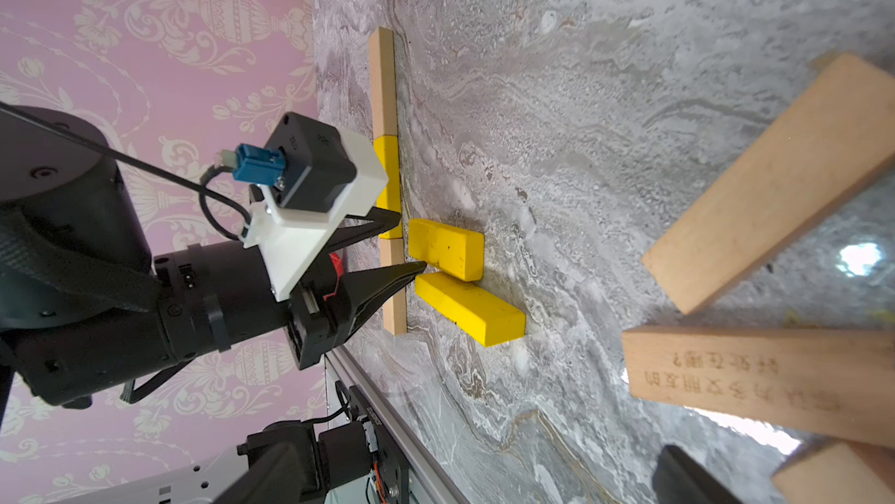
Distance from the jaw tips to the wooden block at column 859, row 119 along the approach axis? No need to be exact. Counting only the direction the gripper points, the wooden block at column 859, row 119 is ahead of the jaw tips by 3 cm.
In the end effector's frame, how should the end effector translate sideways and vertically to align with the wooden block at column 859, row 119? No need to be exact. To center the wooden block at column 859, row 119 on the tool axis, the gripper moves 9 cm to the right and 8 cm up.
